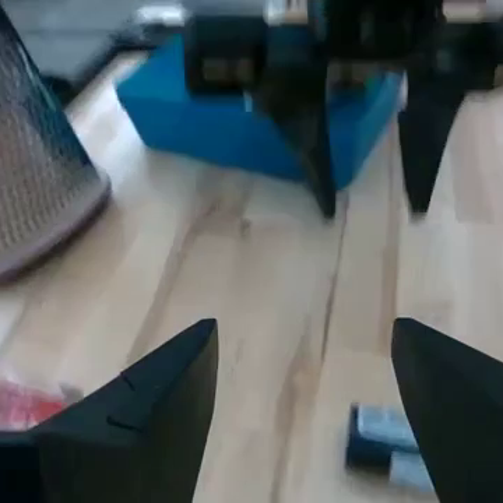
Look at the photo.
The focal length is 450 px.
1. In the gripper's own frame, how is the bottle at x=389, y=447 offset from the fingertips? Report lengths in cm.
4.9 cm to the right, 10.8 cm down and 7.9 cm forward.
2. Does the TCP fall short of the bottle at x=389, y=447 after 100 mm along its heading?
No.
